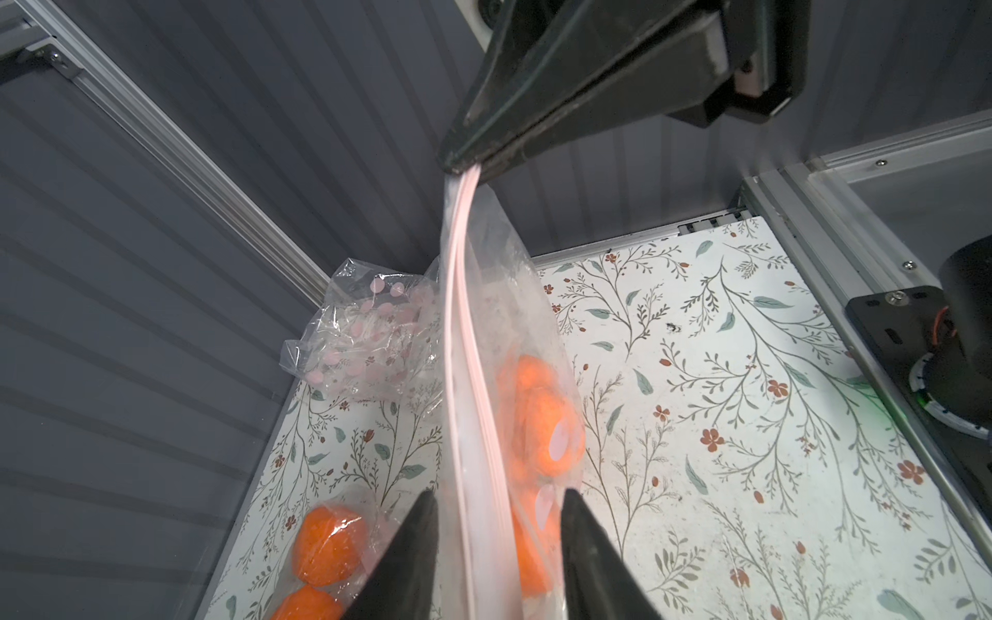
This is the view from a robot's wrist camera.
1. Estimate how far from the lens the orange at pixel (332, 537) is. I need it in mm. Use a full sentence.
Relative to the camera, the orange at pixel (332, 537) sits at a depth of 334 millimetres.
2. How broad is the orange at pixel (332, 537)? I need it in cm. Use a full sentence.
The width of the orange at pixel (332, 537) is 6.5 centimetres.
